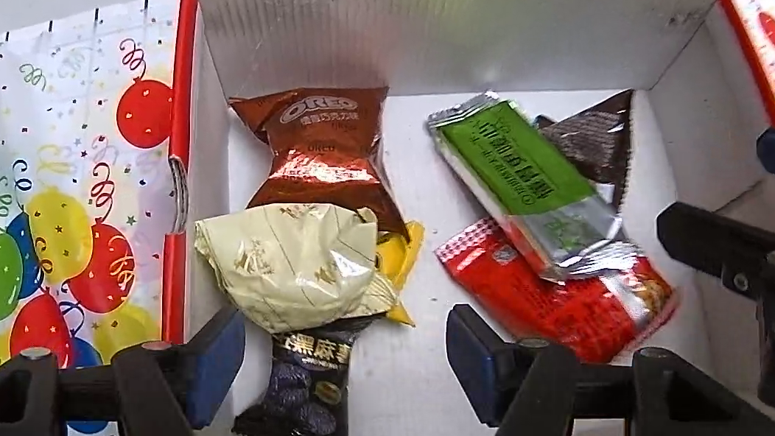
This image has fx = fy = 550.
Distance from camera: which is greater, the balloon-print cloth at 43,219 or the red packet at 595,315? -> the balloon-print cloth
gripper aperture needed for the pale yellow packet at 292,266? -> roughly 6.5 centimetres
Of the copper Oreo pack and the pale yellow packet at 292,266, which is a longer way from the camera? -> the copper Oreo pack
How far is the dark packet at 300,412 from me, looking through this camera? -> roughly 23.5 centimetres
